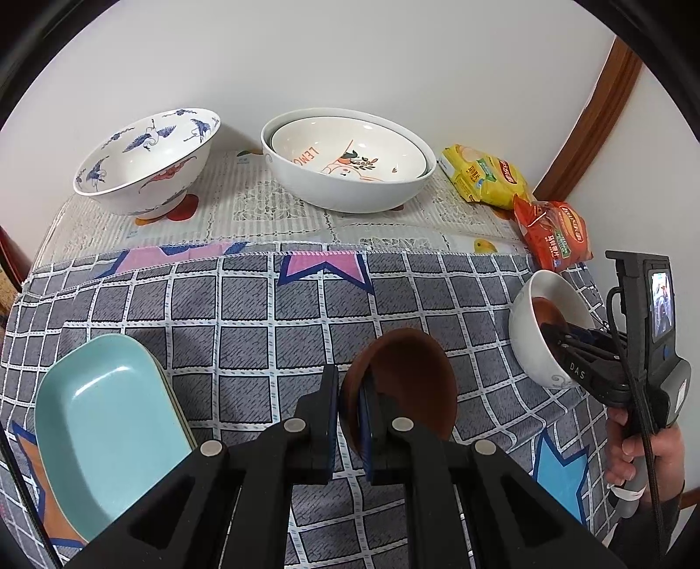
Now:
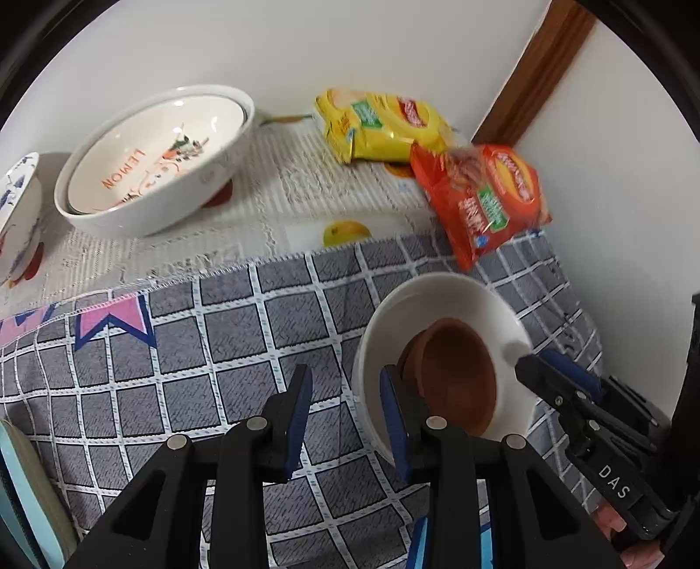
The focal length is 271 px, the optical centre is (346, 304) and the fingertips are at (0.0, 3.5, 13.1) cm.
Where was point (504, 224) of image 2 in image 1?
[568, 254]
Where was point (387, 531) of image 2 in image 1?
[534, 430]
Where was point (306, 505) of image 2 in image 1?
[483, 417]
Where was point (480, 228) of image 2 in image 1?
[557, 254]
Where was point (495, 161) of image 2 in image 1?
[561, 212]
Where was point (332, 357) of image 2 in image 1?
[489, 318]
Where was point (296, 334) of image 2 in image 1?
[470, 300]
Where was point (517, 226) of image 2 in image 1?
[574, 258]
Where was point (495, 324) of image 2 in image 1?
[577, 314]
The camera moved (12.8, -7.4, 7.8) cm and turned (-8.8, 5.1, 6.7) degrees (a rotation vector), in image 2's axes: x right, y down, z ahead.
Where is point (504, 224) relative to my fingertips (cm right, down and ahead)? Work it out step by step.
Match in image 1: (568, 254)
Lens distortion: too large to triangulate
Depth ≈ 20.8 cm
Right of the camera ≈ 14.4 cm
Down from the camera ≈ -7.3 cm
Offset = (right, down, depth) - fingertips = (14.4, -7.3, 20.8) - (0.0, 3.5, 13.1) = (14.4, -10.8, 7.7) cm
Is that point where the fingertips would close? no
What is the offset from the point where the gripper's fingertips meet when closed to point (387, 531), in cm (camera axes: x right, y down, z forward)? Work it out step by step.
Match in image 1: (534, 430)
Lens distortion: too large to triangulate
Depth ≈ 12.3 cm
Right of the camera ≈ 2.6 cm
Down from the camera ≈ 14.2 cm
Offset = (right, down, depth) - fingertips = (2.6, 14.2, 12.3) - (0.0, 3.5, 13.1) = (2.6, 10.7, -0.8) cm
Is that point where the fingertips would close? no
